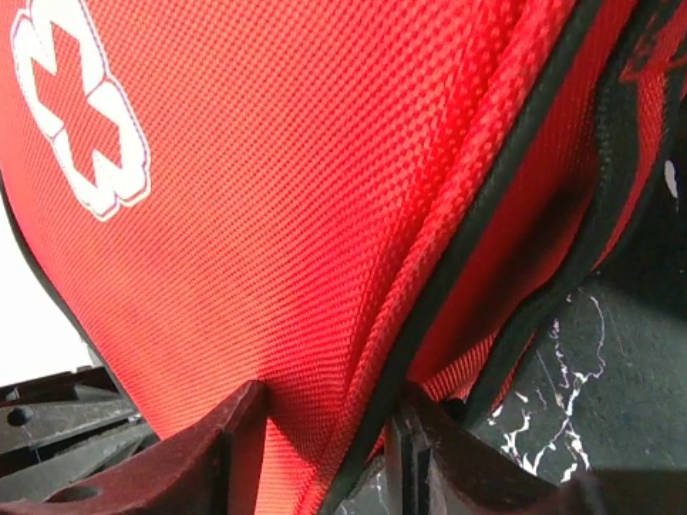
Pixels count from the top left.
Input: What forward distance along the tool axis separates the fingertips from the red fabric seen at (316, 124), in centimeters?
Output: Approximately 1.2 centimeters.
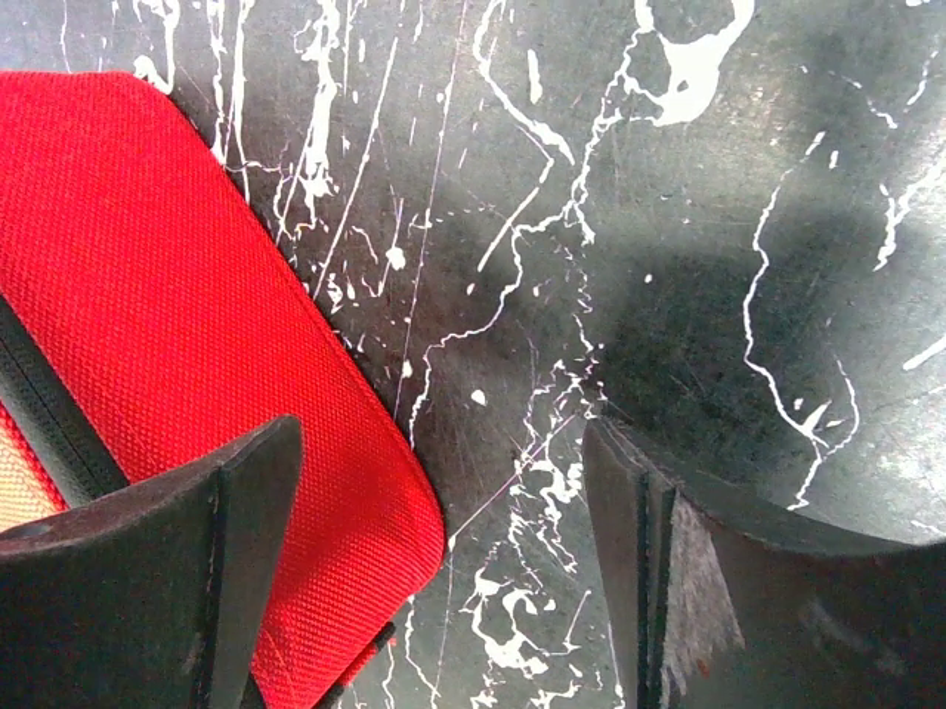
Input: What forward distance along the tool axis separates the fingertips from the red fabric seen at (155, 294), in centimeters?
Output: Approximately 3.3 centimeters.
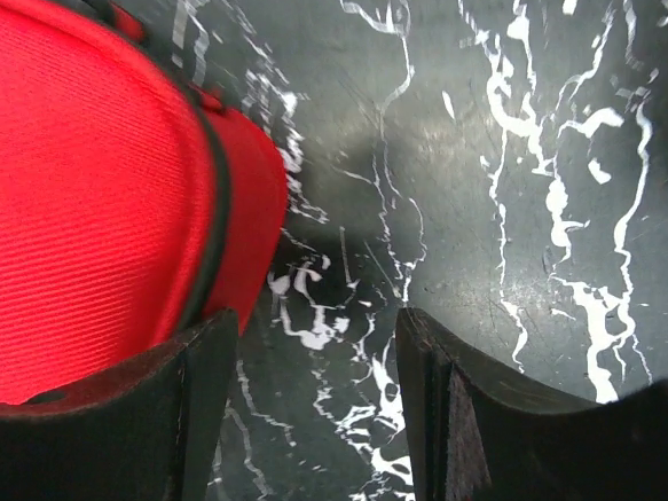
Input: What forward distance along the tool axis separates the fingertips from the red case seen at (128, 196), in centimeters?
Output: Approximately 0.7 centimeters.
